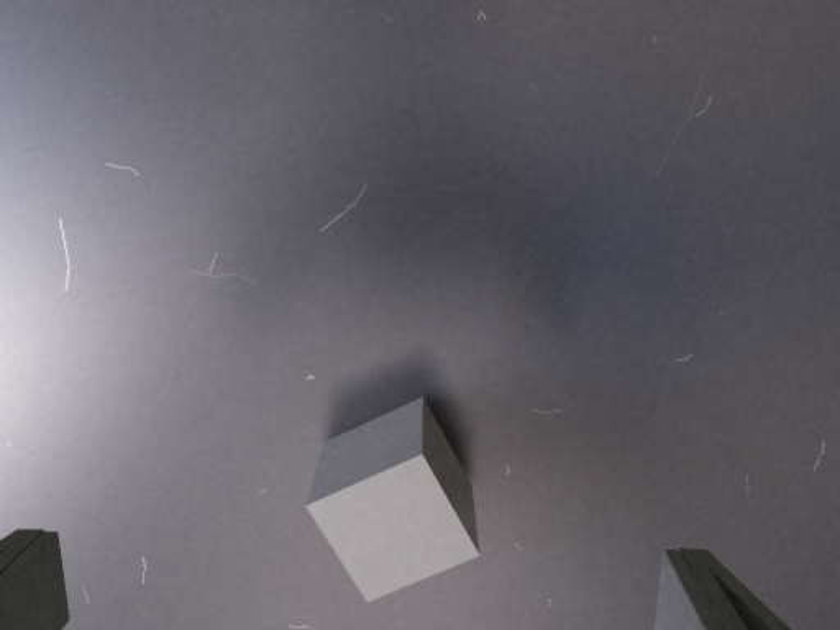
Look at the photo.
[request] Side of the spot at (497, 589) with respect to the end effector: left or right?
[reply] That's right.
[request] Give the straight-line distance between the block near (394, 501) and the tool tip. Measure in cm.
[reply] 3.6 cm.
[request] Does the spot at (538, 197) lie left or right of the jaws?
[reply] Right, as far as I can tell.
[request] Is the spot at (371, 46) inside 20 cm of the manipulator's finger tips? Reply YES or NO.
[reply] YES.
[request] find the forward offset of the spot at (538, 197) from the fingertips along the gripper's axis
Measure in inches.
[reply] Roughly 2.2 in.
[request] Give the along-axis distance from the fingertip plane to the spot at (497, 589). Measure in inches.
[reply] 2.4 in ahead.
